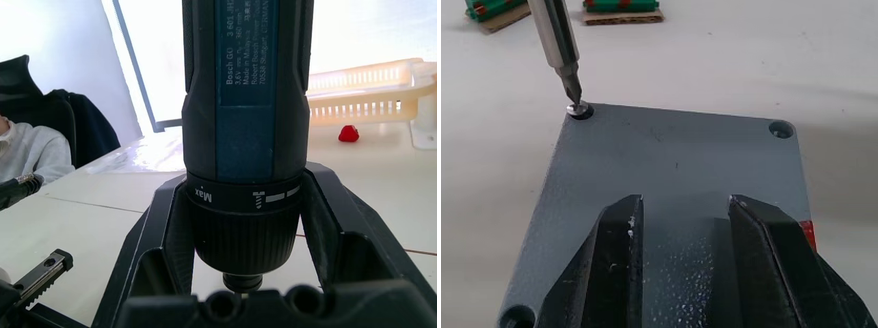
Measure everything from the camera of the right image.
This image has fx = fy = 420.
Judging by eye, the grey lid located at <667, 177> is 4.5 inches from the camera.
From the lens, the spot at <818, 283> is about 2.6 inches away.
Of the spot at <723, 122> and the spot at <807, 249>, nearest the camera position is the spot at <807, 249>.
Weighing the spot at <641, 123> against the spot at <852, 32> for camera distance, the nearer is the spot at <641, 123>.
The spot at <589, 153> appears at a camera distance of 4.6 inches.
The grey lid located at <667, 177> and the spot at <528, 253> are 1.6 inches apart.
Relative to the camera, the spot at <528, 253> sits at a depth of 3.8 inches.
